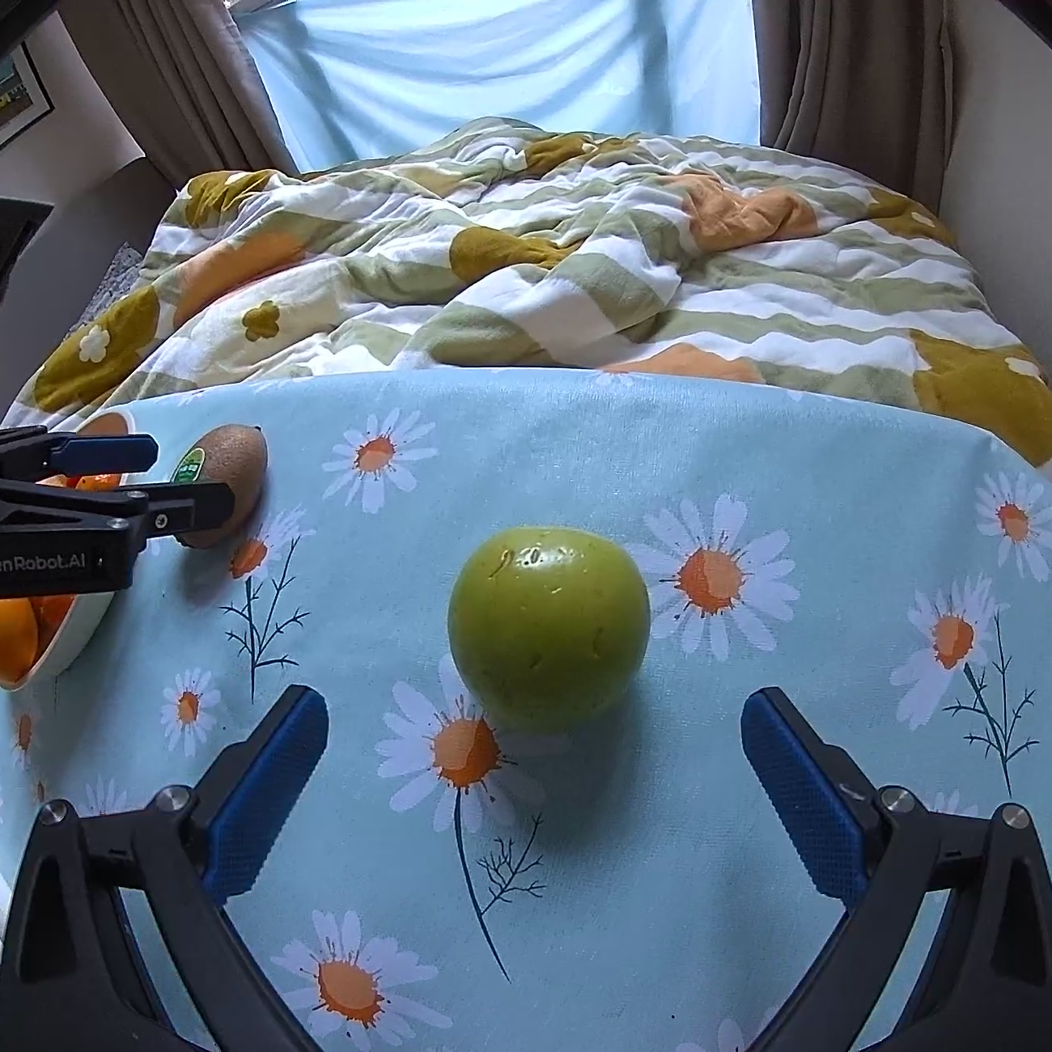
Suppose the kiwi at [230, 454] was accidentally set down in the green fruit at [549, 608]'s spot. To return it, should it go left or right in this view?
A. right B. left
B. left
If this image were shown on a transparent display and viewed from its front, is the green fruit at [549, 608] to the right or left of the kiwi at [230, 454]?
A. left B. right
B. right
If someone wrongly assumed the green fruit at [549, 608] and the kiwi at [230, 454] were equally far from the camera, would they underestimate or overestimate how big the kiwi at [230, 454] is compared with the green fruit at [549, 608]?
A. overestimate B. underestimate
B. underestimate
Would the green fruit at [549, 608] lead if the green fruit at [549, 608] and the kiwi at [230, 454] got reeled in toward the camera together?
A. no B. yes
B. yes
